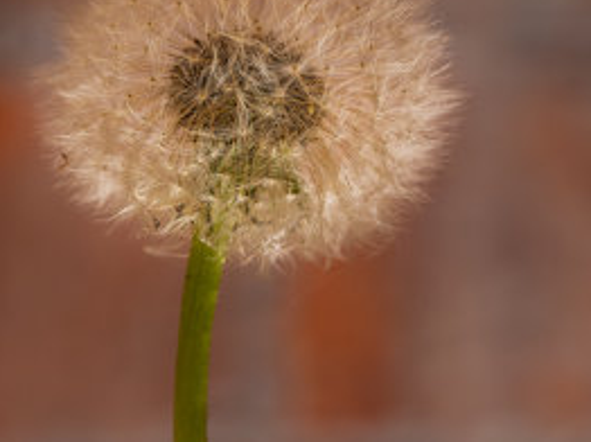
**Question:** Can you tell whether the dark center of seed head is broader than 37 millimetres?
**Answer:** no

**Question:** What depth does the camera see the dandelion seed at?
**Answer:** about 237 millimetres

